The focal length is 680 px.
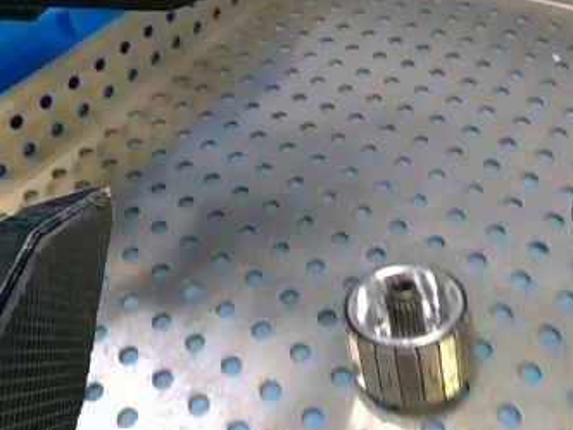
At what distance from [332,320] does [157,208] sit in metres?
0.084

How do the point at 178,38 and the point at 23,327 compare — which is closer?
the point at 23,327

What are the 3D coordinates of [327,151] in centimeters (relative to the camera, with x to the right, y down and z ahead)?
(1.6, -2.6, 27.5)

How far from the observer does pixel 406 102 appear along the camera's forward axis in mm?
292

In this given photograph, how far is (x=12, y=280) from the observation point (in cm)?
7.2

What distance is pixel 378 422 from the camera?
196mm

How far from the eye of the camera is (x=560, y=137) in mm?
270

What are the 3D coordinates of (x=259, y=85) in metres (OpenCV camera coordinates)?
(-0.012, -0.060, 0.309)

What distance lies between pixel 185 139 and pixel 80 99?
0.158ft

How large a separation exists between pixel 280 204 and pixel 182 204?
39 millimetres

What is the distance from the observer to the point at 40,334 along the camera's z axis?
75mm

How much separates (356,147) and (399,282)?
92 millimetres

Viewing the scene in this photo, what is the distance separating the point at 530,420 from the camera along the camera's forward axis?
19.2cm

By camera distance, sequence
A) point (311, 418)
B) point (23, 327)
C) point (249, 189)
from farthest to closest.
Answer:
point (249, 189), point (311, 418), point (23, 327)

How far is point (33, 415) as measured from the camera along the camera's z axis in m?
0.072

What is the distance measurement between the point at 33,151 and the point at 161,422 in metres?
0.132

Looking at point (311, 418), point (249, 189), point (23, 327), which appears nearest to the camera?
point (23, 327)

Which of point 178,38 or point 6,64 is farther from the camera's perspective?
point 178,38

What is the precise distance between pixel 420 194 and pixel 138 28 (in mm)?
144

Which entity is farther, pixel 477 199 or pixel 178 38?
pixel 178 38

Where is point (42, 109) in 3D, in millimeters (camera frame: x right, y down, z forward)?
(-99, -43, 269)

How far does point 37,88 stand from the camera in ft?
0.862

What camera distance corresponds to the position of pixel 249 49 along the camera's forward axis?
33.1 centimetres
